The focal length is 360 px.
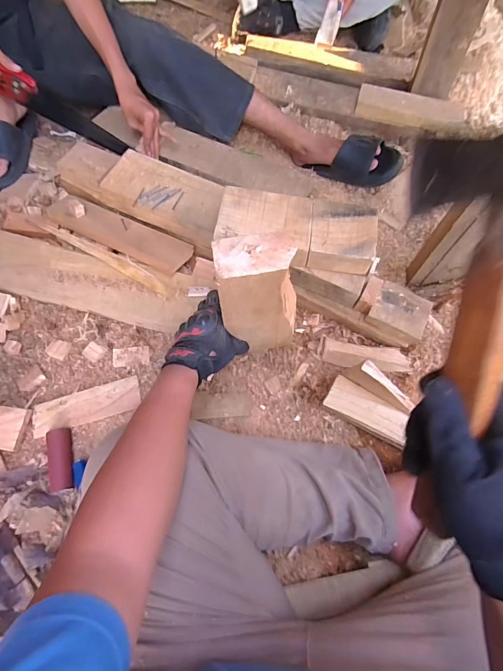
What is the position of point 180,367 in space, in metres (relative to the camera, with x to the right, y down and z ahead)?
(-0.096, 0.044, 0.487)

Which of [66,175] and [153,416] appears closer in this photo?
[153,416]

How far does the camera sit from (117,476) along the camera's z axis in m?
0.38

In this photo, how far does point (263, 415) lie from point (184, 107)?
73.9cm

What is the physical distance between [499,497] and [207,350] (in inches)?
14.22

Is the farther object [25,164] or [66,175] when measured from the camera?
[25,164]

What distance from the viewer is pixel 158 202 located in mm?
726

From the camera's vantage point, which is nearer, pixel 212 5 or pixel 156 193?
pixel 156 193

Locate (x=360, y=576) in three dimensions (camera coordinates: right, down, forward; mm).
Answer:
(172, 380, 567)

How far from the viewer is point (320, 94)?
1.03 metres

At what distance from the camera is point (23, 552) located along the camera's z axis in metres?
0.58

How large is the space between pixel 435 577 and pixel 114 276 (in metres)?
0.73

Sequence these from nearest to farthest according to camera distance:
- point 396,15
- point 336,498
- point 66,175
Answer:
1. point 336,498
2. point 66,175
3. point 396,15

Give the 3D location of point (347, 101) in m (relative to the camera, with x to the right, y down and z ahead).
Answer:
(0.274, -0.665, 1.022)

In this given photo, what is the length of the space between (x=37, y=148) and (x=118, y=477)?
922 mm

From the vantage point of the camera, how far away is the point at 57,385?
0.69 metres

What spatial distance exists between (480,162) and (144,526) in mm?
412

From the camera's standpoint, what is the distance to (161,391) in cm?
45.7

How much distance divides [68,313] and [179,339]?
0.34 meters

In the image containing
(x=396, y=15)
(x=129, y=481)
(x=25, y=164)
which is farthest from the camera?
(x=396, y=15)

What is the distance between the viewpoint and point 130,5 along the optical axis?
4.034 ft

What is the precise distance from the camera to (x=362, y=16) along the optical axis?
1181mm

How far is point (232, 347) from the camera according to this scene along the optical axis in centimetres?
55.2
